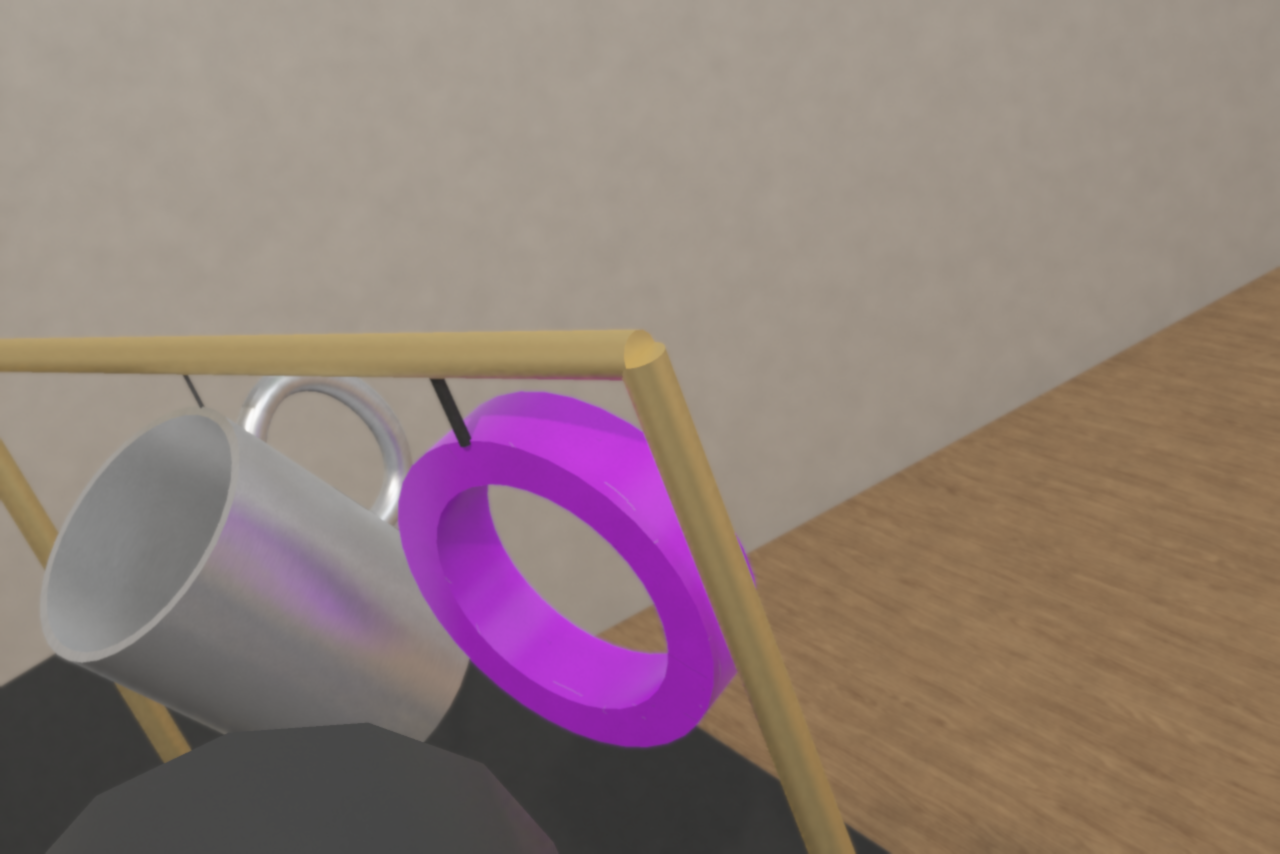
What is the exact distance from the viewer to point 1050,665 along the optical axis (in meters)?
2.24

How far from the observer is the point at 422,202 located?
2.35m

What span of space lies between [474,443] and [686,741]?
608 millimetres

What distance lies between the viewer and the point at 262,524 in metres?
0.44

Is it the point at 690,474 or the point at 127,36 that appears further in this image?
the point at 127,36

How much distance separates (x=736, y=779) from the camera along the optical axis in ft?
3.02

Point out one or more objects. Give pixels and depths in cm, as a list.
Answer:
- mug (266, 582): 43.6 cm

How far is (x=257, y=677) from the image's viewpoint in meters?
0.45

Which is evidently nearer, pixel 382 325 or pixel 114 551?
pixel 114 551

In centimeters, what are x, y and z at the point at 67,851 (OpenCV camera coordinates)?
(-6.9, 5.1, 18.7)

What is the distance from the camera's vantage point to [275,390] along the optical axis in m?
0.48

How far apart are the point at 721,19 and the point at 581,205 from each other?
36.7 centimetres

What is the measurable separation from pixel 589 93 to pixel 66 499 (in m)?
1.00

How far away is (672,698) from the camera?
16.16 inches

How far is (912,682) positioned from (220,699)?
195.7 centimetres

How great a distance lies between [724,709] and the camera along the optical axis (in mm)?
2405

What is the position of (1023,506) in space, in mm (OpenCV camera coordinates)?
(648, 134, 2605)

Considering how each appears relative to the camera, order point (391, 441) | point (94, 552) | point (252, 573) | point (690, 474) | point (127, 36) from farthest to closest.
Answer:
point (127, 36) > point (391, 441) > point (94, 552) > point (252, 573) > point (690, 474)
